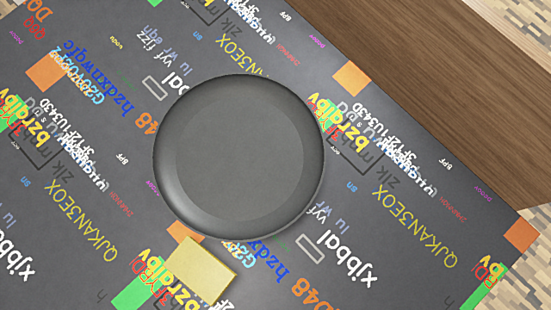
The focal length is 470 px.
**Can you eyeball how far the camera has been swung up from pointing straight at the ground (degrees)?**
14 deg

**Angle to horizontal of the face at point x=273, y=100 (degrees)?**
20 deg

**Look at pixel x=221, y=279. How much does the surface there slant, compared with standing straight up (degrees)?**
90 deg

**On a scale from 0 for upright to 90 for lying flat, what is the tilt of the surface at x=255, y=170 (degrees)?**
90 deg

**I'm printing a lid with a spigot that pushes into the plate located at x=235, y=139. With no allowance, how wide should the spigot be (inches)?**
10 in

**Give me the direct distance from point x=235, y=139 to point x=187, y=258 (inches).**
8 in

